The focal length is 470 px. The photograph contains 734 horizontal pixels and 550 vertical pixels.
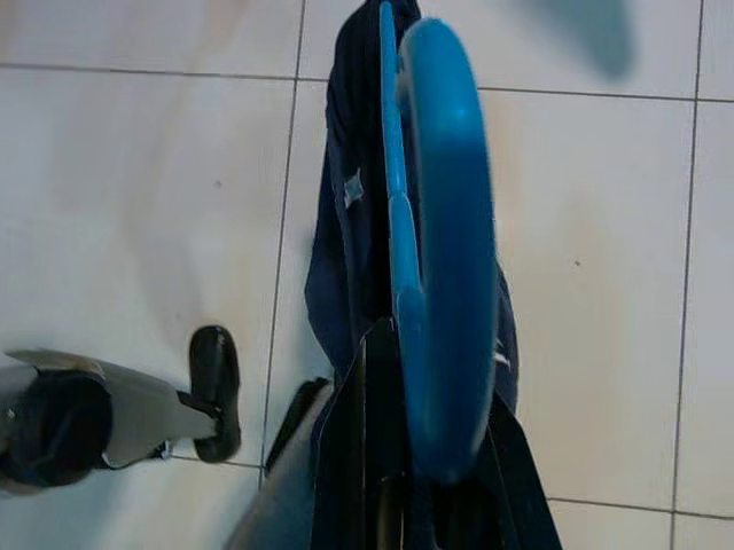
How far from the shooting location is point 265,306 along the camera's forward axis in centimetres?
66.6

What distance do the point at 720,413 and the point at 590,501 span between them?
0.217 m

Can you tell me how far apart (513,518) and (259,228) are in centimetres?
63.5

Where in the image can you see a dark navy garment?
(351, 253)

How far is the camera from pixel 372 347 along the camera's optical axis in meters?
0.081

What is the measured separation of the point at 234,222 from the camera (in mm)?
668

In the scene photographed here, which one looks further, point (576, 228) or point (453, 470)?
point (576, 228)

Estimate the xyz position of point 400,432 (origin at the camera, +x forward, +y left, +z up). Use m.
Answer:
(0.068, -0.005, -0.025)

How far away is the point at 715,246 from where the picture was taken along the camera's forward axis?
63.5 cm

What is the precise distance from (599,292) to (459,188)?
668 mm

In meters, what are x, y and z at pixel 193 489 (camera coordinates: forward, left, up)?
(0.666, 0.254, -0.327)

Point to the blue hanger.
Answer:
(442, 262)

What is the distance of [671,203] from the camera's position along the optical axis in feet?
2.105

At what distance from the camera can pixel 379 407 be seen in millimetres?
71

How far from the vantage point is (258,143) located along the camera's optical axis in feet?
2.220

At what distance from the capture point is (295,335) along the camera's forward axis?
66.6 centimetres

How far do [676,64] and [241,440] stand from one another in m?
0.824

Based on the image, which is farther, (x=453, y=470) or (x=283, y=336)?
(x=283, y=336)
